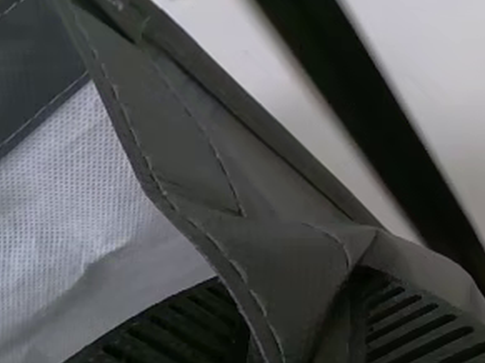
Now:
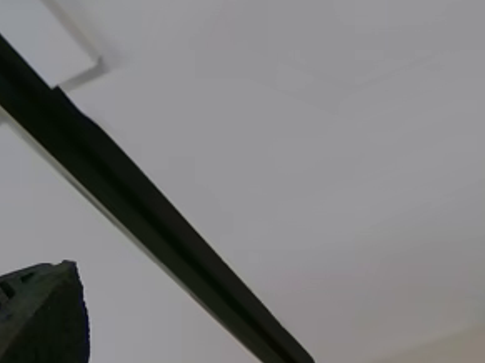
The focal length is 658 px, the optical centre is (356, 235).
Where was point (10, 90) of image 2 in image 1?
out of view
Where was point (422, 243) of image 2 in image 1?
out of view
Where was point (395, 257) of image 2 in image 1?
out of view
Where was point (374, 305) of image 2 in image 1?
out of view
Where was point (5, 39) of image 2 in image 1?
out of view
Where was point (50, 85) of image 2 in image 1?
out of view
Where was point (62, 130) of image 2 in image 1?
out of view
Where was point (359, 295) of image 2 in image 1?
out of view
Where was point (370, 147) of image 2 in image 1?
out of view
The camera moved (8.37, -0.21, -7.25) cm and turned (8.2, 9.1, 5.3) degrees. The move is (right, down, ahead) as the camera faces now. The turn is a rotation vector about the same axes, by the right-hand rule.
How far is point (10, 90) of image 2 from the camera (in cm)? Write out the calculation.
Match in image 1: out of view, so can't triangulate
Depth ≈ 35.1 cm
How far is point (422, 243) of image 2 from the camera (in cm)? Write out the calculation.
Match in image 1: out of view, so can't triangulate
Depth ≈ 48.6 cm
